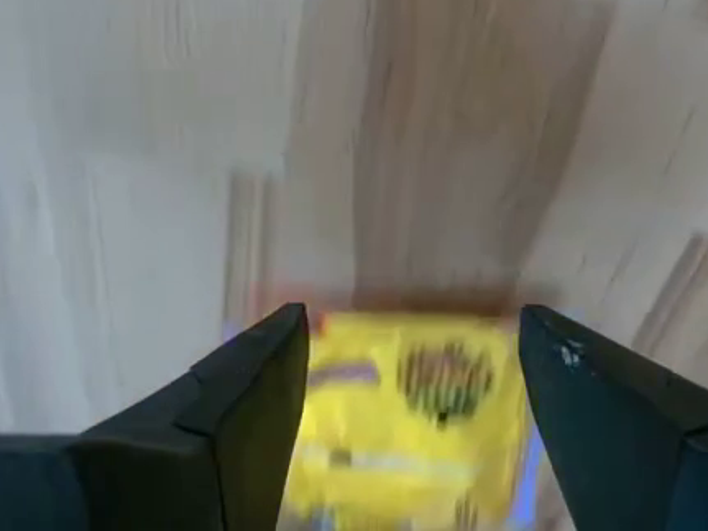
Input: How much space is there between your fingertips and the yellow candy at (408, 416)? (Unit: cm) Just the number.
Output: 3.3
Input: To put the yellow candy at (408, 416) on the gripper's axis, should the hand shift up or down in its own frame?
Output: down
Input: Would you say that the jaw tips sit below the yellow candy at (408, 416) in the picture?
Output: no
